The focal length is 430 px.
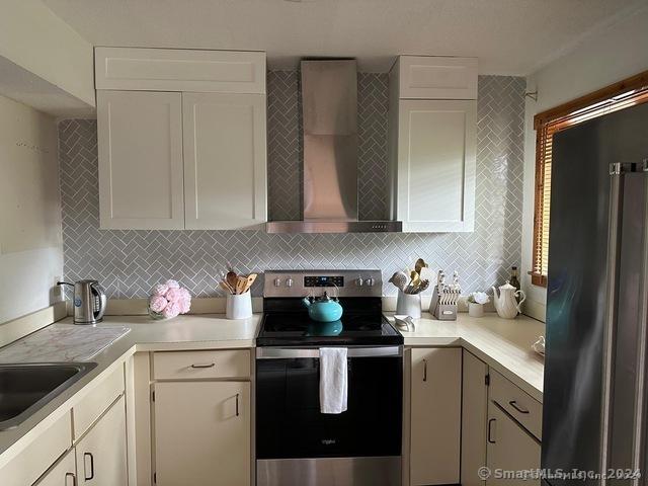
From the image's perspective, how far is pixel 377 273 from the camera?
258cm

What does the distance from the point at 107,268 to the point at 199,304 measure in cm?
59

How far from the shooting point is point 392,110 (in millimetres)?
2486

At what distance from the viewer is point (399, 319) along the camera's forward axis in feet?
7.35

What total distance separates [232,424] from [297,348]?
49cm

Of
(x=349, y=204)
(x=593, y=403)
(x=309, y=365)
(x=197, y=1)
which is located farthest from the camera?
(x=349, y=204)

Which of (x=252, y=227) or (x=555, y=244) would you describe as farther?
(x=252, y=227)

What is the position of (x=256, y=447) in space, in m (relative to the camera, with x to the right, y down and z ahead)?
(-0.33, 0.99, 2.07)

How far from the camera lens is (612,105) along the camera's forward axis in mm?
1931

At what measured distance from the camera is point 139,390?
2.01 meters

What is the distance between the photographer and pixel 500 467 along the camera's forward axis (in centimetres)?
179

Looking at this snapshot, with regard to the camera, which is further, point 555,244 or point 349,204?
point 349,204

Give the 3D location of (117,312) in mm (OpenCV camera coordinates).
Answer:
(-1219, 410, 2518)

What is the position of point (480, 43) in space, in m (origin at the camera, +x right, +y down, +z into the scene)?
(0.79, -1.01, 2.14)

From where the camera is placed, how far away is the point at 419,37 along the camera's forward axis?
2.09m

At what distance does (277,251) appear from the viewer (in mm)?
2605

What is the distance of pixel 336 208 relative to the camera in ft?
7.86

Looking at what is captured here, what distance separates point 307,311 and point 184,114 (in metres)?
1.28

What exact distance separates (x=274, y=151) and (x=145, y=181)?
2.50 ft

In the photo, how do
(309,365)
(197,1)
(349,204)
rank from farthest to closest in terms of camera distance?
(349,204), (309,365), (197,1)

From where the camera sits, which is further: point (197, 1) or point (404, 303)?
point (404, 303)

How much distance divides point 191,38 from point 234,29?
0.80 ft

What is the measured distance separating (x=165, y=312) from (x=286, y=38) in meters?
1.57
